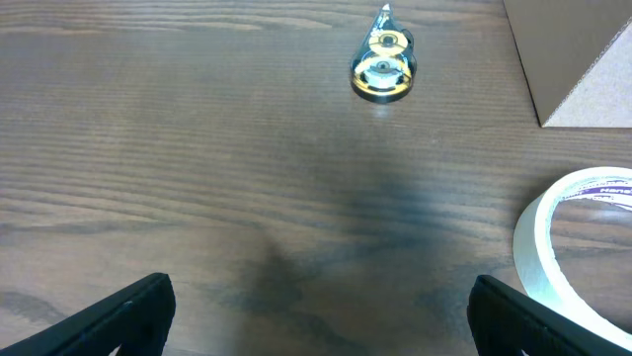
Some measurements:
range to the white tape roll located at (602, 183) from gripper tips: 169 mm.
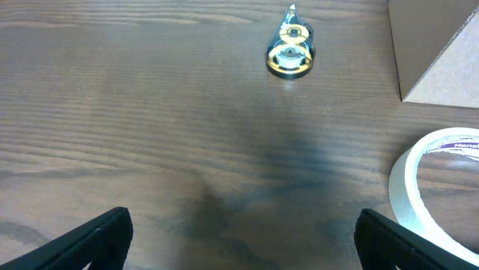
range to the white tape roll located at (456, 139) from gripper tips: 169 mm.
